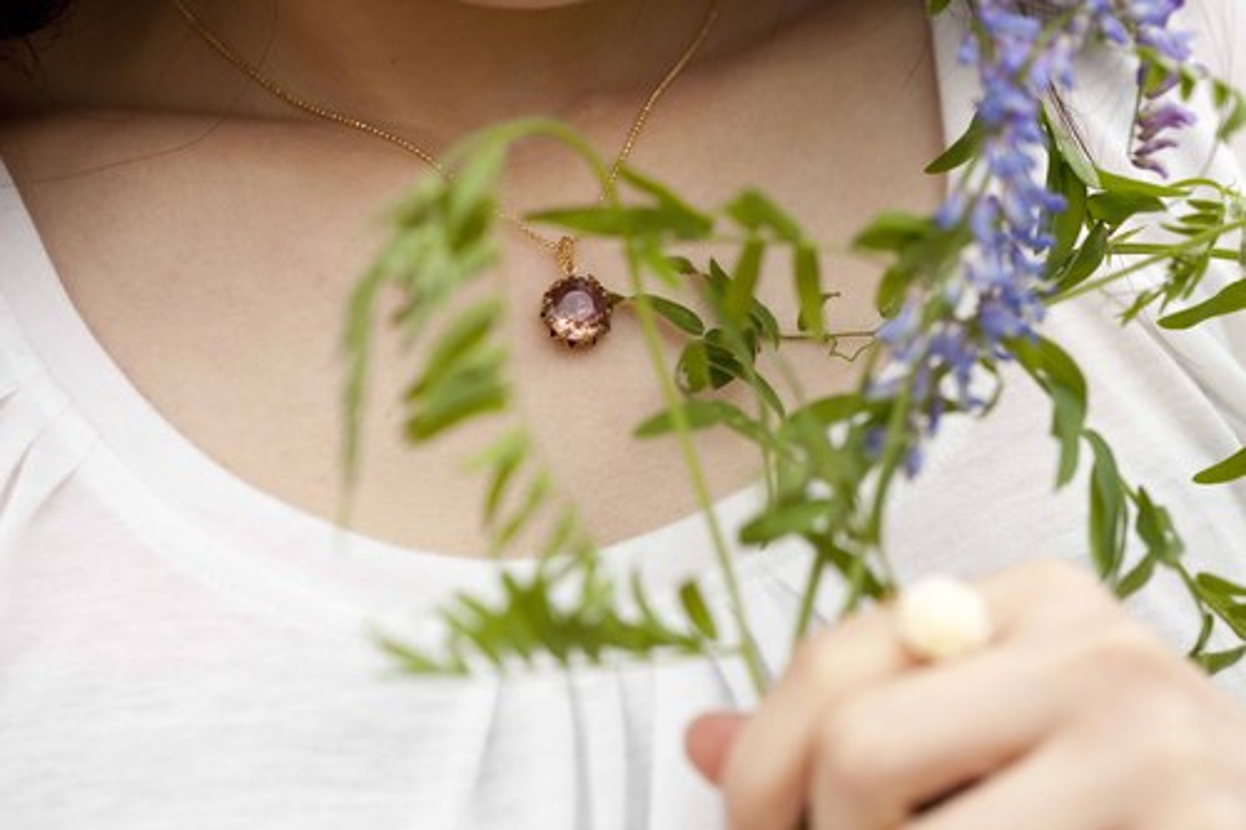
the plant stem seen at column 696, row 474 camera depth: 373mm.
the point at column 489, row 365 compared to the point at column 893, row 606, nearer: The point at column 489, row 365.
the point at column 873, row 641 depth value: 384mm.
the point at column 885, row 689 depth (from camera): 381mm.
